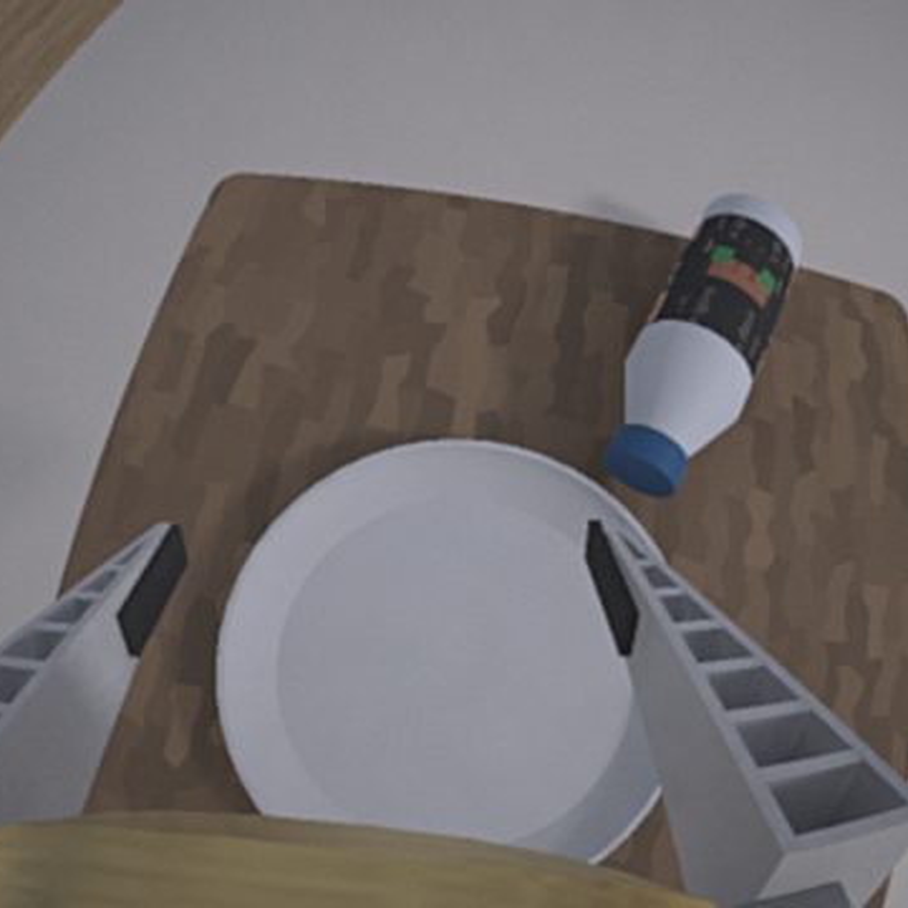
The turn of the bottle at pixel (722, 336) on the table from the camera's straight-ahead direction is 31 deg.
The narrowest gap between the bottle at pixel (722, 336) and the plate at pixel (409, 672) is 9 millimeters.
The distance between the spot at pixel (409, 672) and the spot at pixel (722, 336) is 172 millimeters.
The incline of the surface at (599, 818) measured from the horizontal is 35 deg.
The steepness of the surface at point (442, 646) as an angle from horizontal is 0 deg.
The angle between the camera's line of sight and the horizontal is 70 deg.
